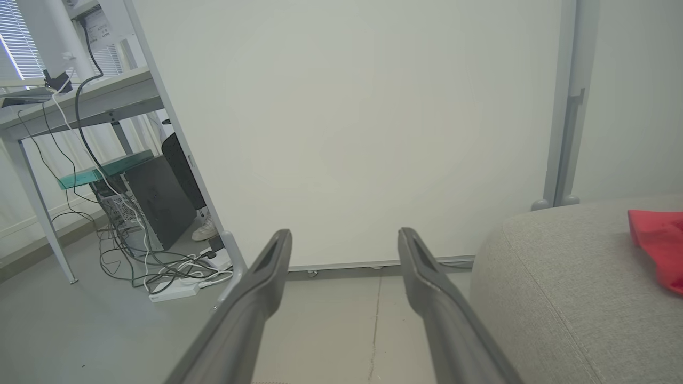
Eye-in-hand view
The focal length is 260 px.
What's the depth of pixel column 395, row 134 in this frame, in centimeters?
63.5 centimeters

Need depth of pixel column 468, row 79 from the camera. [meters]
0.567 meters

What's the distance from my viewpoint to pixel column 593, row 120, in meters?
0.560 meters

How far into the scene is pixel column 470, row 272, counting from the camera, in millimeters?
745 millimeters

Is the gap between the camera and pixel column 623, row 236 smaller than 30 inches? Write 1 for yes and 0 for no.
1

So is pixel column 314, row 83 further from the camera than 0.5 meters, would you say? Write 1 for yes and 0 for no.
1

